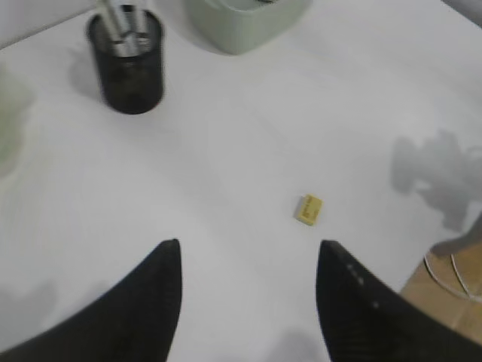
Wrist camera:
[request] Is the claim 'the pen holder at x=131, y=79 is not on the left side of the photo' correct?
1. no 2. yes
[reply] 1
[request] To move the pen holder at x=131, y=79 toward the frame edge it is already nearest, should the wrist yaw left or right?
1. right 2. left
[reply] 1
